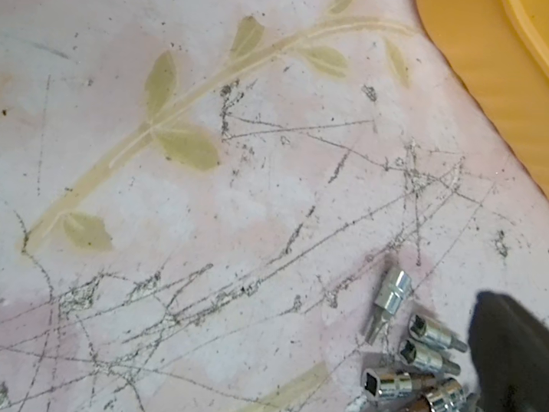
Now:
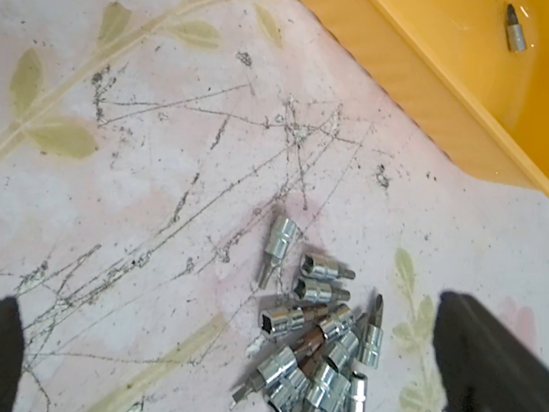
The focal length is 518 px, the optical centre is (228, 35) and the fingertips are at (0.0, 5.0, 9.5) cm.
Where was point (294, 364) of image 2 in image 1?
out of view
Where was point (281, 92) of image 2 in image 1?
[403, 134]
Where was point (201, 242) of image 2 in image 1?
[310, 280]
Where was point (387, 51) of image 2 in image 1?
[527, 104]
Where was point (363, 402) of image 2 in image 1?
out of view
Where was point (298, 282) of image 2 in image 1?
[406, 344]
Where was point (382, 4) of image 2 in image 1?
[540, 53]
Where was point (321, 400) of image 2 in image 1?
out of view
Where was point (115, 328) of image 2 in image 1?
[218, 357]
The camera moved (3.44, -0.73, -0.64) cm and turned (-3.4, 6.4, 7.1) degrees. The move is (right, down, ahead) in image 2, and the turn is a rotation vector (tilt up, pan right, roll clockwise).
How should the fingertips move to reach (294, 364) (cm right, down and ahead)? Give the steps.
Match in image 1: out of view, so can't triangulate
Depth ~ 24.6 cm
Right of the camera ~ 3.2 cm
Down from the camera ~ 14.6 cm
Offset = (right, down, depth) - fingertips = (3.2, 14.6, 24.6) - (0.0, 5.0, 9.5) = (3.2, 9.6, 15.1) cm
Between the fingers? no
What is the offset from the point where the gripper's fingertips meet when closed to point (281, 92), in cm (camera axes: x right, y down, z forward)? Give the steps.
Match in image 1: (403, 134)
Lens distortion: small
Without the rotation = (403, 134) rotated by (3.4, -6.4, -7.1) degrees = (348, 82)
Parallax in x = 348 - 281 = 67 px
Pixels from centre = 348 - 228 = 120 px
Depth = (focal length * move right - pixels from centre * move ahead) / parallax = (518 * 3.44 - 120 * (-0.64)) / 67 = (1781.92 - (-76.8)) / 67 = 1858.72 / 67 = 27.7 cm
Right of the camera ~ 2.8 cm
Down from the camera ~ 2.8 cm
Offset = (right, down, depth) - fingertips = (2.8, 2.8, 27.7) - (0.0, 5.0, 9.5) = (2.8, -2.2, 18.2) cm
Between the fingers? no
